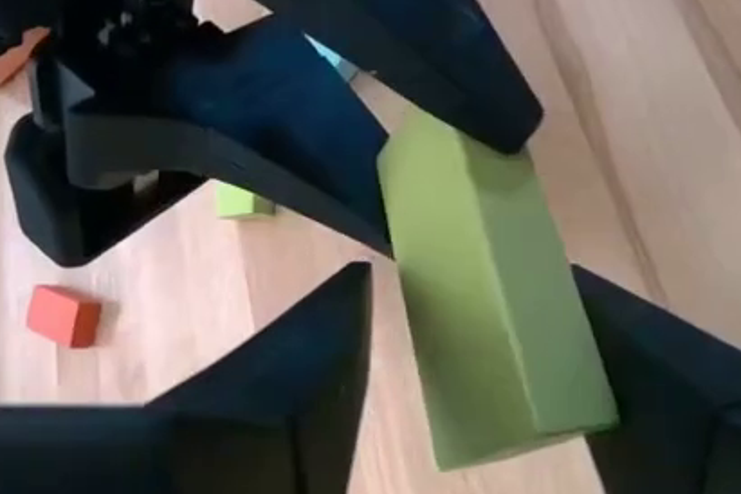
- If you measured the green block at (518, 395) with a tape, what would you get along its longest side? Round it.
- About 2 inches
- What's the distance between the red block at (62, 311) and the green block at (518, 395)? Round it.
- About 15 inches
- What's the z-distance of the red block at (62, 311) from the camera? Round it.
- About 15 inches
